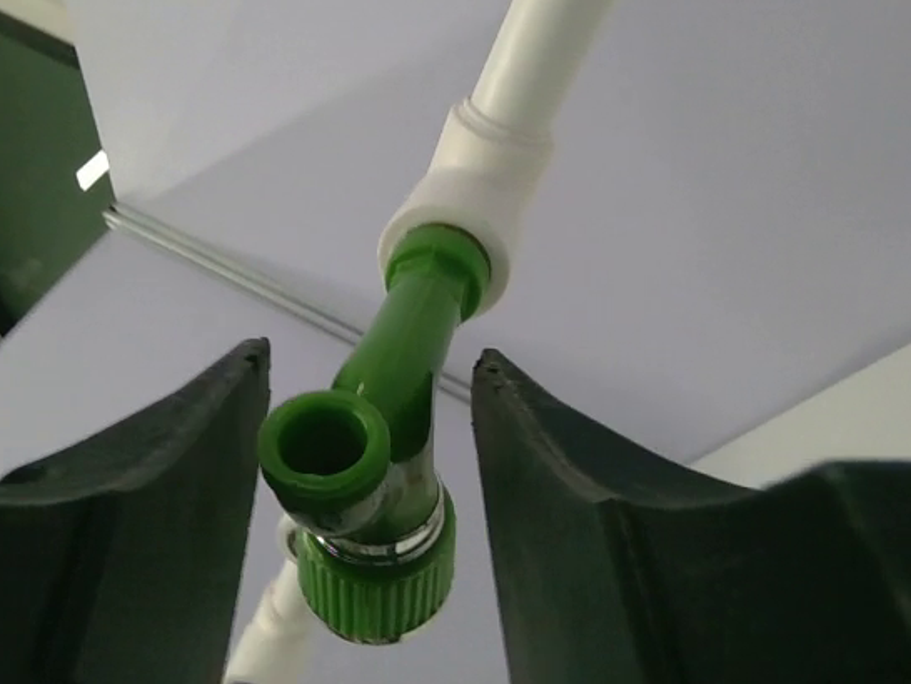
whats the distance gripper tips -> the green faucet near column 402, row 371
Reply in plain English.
Distance from the claw tips to the green faucet near column 402, row 371 is estimated at 2.1 cm.

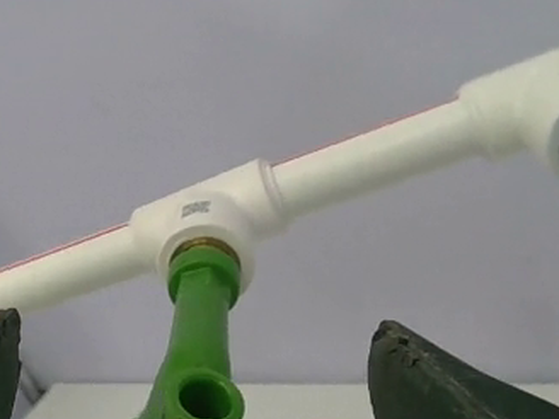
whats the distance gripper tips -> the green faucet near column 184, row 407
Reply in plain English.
Distance from the claw tips to the green faucet near column 184, row 407 is estimated at 5.1 cm.

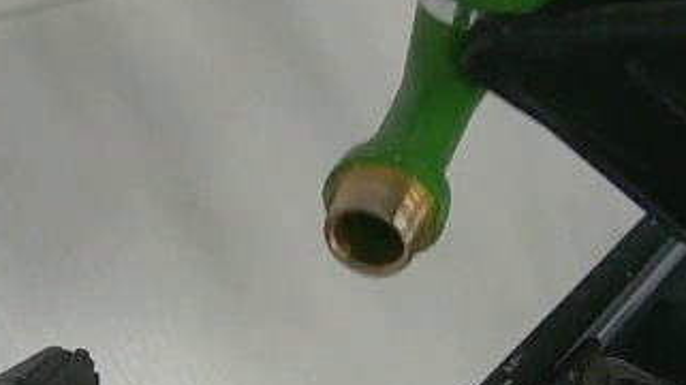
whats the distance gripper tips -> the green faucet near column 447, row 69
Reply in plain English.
Distance from the claw tips to the green faucet near column 447, row 69 is estimated at 8.3 cm.

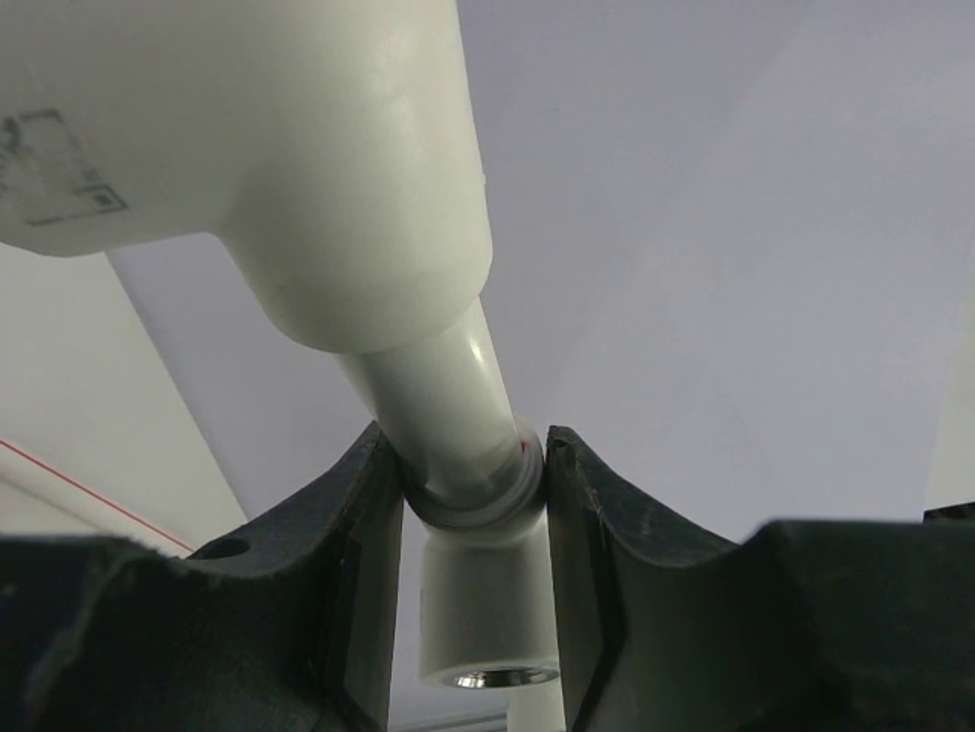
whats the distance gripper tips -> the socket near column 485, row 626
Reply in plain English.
Distance from the claw tips to the socket near column 485, row 626 is estimated at 4.2 cm.

